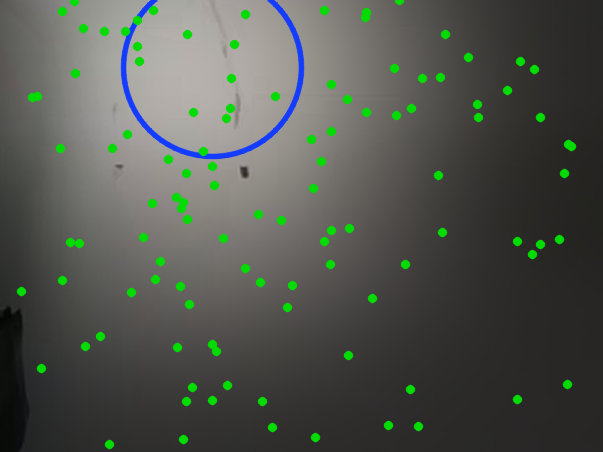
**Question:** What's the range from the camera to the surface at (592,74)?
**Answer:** Seen from the camera, the surface at (592,74) lies at a depth of 45.3 cm.

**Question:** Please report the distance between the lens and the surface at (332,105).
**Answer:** From where the picture was taken, the surface at (332,105) is about 43.9 cm away.

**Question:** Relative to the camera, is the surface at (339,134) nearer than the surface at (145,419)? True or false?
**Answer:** False.

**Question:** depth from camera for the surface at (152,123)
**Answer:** The camera is separated from the surface at (152,123) by 43.1 cm.

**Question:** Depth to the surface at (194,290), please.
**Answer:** The surface at (194,290) lies at roughly 39.6 cm from the camera.

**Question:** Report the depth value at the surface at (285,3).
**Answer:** The surface at (285,3) lies at roughly 46.3 cm from the camera.

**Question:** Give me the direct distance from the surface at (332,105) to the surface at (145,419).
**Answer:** The 3D distance between the surface at (332,105) and the surface at (145,419) comes to 17.6 cm.

